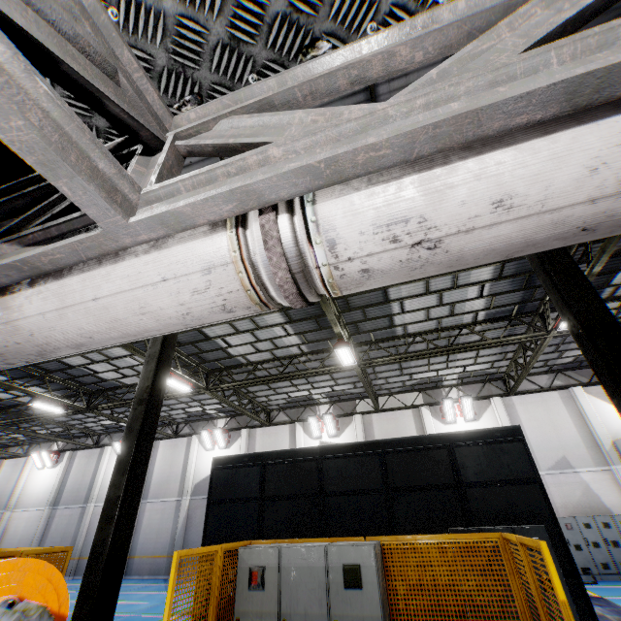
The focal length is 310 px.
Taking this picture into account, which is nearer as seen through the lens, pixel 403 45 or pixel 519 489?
pixel 403 45

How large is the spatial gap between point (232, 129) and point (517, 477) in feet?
34.5

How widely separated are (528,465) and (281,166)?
10.5m

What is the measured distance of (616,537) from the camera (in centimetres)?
1334

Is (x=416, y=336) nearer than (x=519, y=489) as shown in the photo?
No

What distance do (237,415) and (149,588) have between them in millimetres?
9820

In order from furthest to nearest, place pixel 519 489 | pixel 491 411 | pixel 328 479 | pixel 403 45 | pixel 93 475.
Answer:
pixel 93 475 > pixel 491 411 > pixel 328 479 > pixel 519 489 > pixel 403 45

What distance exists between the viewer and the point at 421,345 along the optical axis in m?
14.8

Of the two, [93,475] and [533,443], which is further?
[93,475]

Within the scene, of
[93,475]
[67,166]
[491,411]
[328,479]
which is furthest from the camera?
[93,475]

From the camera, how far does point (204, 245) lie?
1177 mm

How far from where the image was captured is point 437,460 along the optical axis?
907cm

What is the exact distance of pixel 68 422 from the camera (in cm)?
2288

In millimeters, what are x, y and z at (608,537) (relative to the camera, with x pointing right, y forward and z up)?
(12890, 13414, -9788)

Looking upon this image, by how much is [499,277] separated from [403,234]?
11.4 m

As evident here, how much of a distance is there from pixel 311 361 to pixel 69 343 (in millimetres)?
14350

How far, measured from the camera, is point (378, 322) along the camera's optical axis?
42.2ft

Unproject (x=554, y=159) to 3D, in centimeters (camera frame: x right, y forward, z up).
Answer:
(71, 90, 44)

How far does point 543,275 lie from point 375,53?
5.61 metres

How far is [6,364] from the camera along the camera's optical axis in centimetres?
163

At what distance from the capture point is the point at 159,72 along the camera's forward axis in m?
1.41

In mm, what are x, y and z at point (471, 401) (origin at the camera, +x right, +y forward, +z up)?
(9091, 17578, -5136)

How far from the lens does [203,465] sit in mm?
21453
